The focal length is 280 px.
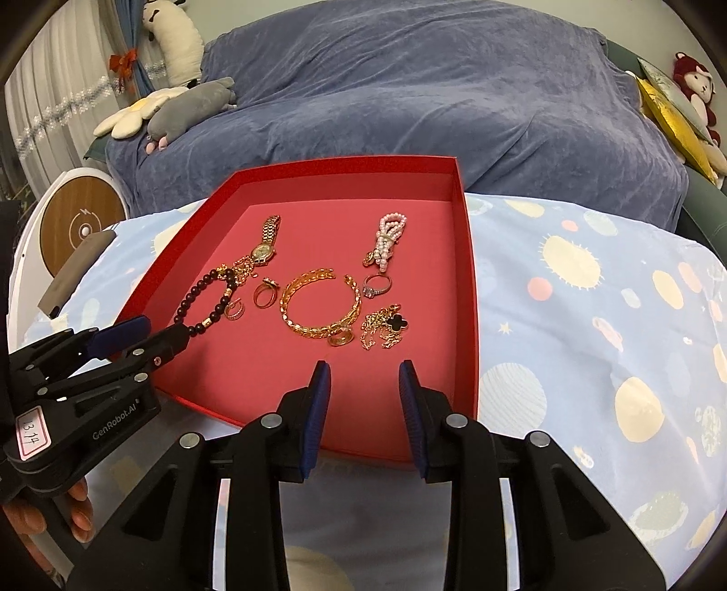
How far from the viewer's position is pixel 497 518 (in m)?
0.040

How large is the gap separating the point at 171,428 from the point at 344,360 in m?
0.133

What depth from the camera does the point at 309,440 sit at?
76 mm

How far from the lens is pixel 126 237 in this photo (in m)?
0.336

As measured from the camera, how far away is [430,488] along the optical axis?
0.373ft

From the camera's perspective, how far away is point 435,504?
10.8 cm

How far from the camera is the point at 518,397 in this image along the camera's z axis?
0.452 feet

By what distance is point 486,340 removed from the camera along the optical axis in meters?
0.165

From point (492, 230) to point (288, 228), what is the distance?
19.5cm

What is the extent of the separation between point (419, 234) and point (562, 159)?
2.038 feet

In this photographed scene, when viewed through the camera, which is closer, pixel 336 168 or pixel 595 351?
pixel 595 351

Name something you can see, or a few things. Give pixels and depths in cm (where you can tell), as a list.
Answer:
- gold earring (341, 339): 17.7 cm
- red tray (463, 291)
- chain (386, 329)

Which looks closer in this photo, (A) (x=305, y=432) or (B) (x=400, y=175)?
(A) (x=305, y=432)

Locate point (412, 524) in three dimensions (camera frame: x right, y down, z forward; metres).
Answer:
(0.024, 0.113, 0.102)

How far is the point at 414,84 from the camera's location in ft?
2.379

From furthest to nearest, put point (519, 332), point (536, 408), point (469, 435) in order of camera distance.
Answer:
point (519, 332) > point (536, 408) > point (469, 435)

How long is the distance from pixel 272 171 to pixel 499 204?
9.70 inches

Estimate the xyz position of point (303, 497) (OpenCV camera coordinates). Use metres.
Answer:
(-0.031, 0.106, 0.116)
